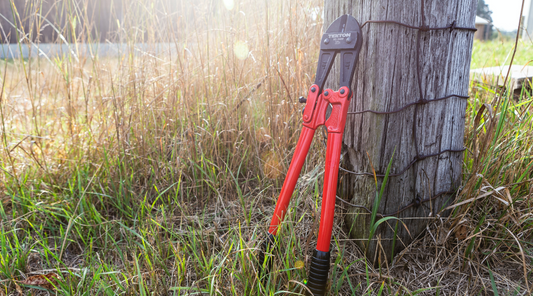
What size is the bolt cutter blade along its longest edge?
A. 7 centimeters B. 13 centimeters C. 25 centimeters D. 47 centimeters
B.
Hey, how wide's the bolt cutter blade?
A. 7 centimeters B. 18 centimeters C. 11 centimeters
A.
Estimate the camera's range to the bolt cutter blade.
A. 136 centimeters B. 276 centimeters C. 67 centimeters
C.
